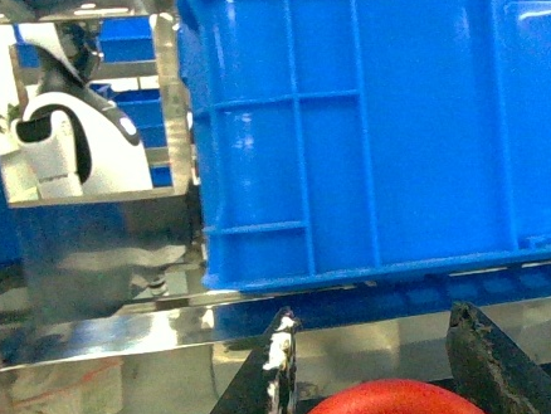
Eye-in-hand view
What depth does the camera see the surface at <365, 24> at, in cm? The camera is 21.3 cm from the surface at <365, 24>.
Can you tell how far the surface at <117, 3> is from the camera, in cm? 86.2 cm, roughly.
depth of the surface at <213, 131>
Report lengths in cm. 21.8 cm from the camera.
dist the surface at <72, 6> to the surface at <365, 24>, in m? Close to 0.805 m.
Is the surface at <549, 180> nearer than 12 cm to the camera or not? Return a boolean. false
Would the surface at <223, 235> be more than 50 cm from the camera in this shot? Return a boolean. false
